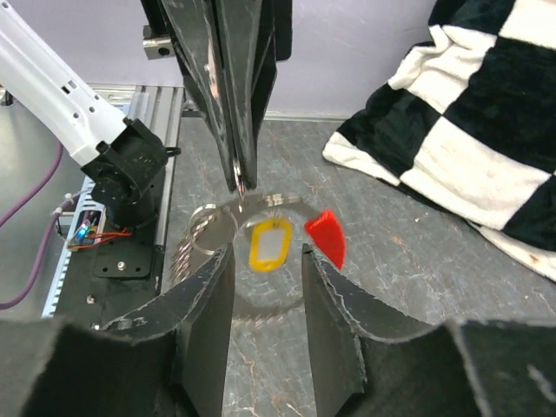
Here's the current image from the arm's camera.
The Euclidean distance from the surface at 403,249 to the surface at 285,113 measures 338 millimetres.
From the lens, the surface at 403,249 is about 547 millimetres away.
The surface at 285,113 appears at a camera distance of 714 millimetres.
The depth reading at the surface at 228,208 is 549 millimetres.
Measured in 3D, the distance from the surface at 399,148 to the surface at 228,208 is 289 millimetres.
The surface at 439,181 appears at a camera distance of 572 millimetres.
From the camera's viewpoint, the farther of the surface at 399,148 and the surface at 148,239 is the surface at 399,148.
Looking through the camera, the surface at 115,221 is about 485 millimetres away.
